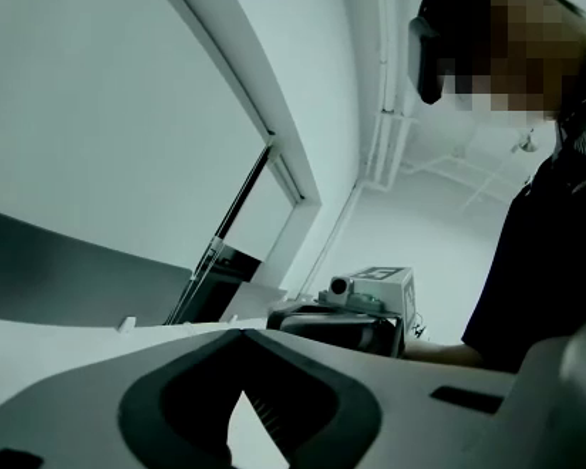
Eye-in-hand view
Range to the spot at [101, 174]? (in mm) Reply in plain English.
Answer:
The range from the camera to the spot at [101, 174] is 418 millimetres.
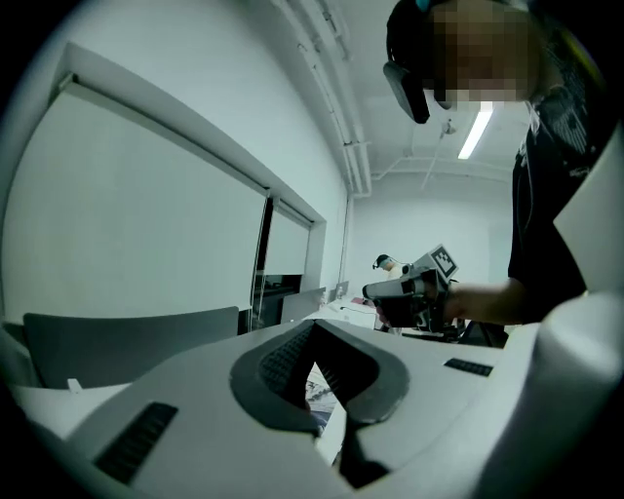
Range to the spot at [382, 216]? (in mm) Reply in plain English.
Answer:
The range from the camera to the spot at [382, 216] is 2636 millimetres.
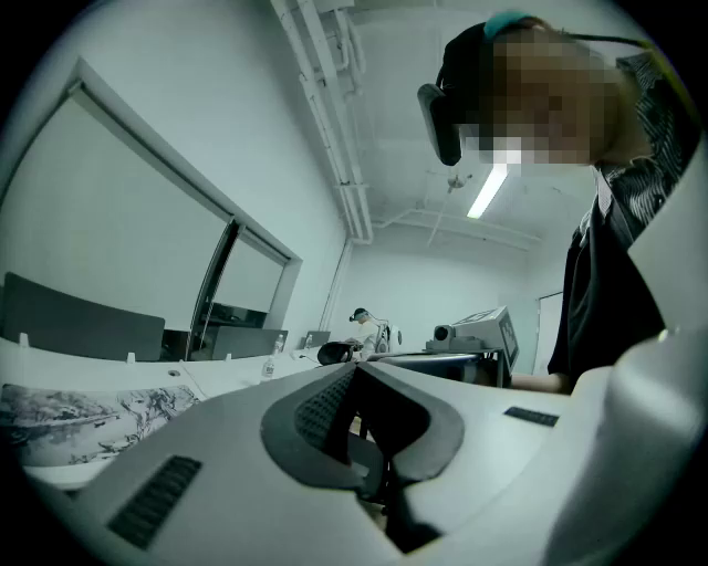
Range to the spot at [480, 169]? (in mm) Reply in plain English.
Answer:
The range from the camera to the spot at [480, 169] is 1732 millimetres.
